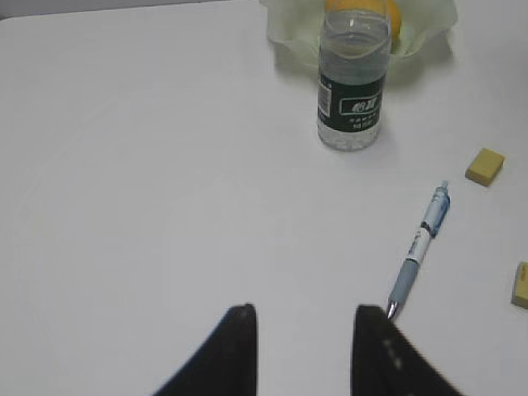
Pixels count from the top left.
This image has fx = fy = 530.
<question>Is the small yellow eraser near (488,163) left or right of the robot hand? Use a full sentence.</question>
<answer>For alignment with the small yellow eraser near (488,163), the direction of travel is right.</answer>
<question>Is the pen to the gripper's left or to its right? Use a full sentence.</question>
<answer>With the gripper as reference, the pen sits to the right.</answer>
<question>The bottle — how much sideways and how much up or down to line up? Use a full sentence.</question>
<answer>Depth aside, aligning with the bottle needs a move of 1.8 in to the right and 1.7 in up.</answer>
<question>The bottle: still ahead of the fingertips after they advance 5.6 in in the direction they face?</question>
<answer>yep</answer>
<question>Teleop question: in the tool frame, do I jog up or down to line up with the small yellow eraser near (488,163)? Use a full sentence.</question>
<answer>In the tool frame, pointing straight at the small yellow eraser near (488,163) requires the gripper to move down.</answer>
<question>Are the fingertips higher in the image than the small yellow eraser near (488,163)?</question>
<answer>Nope.</answer>
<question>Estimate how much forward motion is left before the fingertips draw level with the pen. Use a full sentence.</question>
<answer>In the gripper's forward direction, the gap from the tips to the pen measures 12.4 in.</answer>
